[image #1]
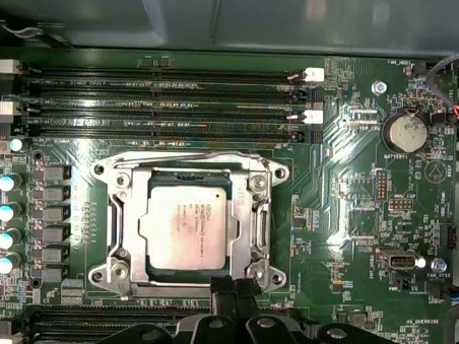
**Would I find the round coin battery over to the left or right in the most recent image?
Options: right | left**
right

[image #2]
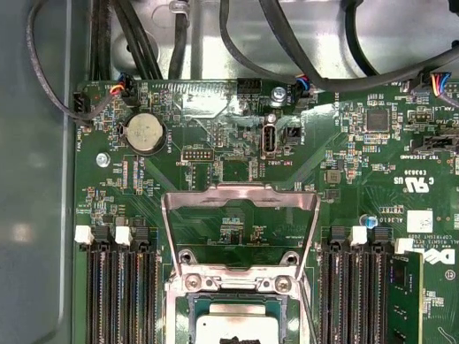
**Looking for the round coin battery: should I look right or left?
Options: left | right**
left

